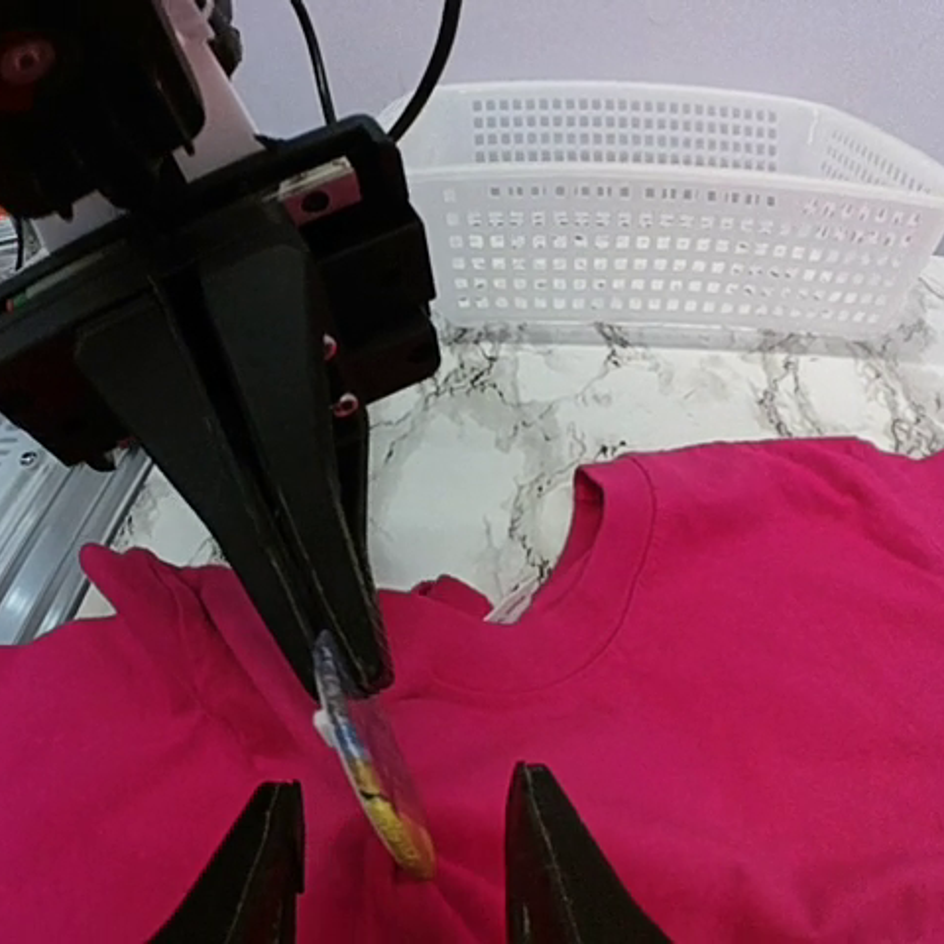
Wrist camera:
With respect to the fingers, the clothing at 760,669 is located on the right.
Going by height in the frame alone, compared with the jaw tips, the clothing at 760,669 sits higher.
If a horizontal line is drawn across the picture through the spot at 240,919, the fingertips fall above it.
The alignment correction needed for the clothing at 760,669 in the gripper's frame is 128 mm to the right and 61 mm down.
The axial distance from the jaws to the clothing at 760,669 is 86 mm.
